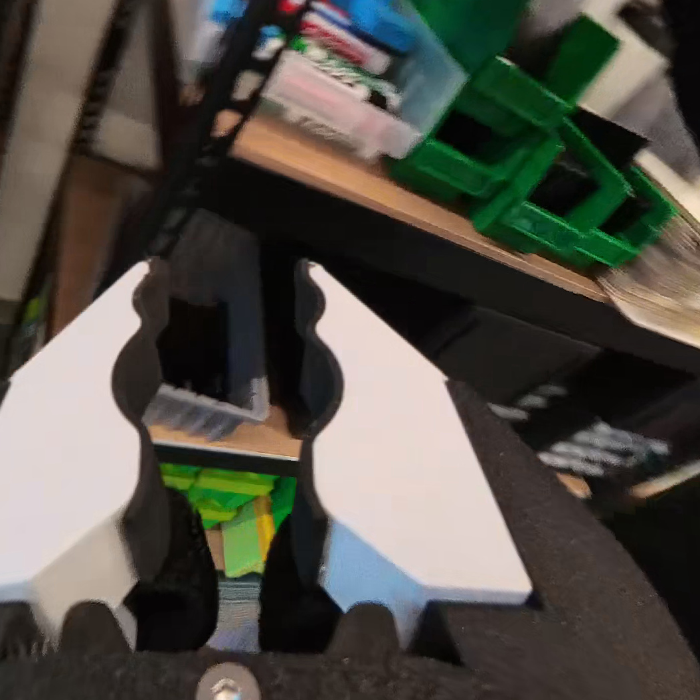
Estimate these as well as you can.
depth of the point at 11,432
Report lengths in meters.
0.074 m.
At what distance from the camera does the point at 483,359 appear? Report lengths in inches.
30.0 in.
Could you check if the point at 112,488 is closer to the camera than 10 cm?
Yes.
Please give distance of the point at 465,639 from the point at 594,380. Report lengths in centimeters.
112.5 cm.
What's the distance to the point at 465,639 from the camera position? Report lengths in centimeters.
6.4 cm.
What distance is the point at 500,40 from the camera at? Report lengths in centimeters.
42.6 cm.
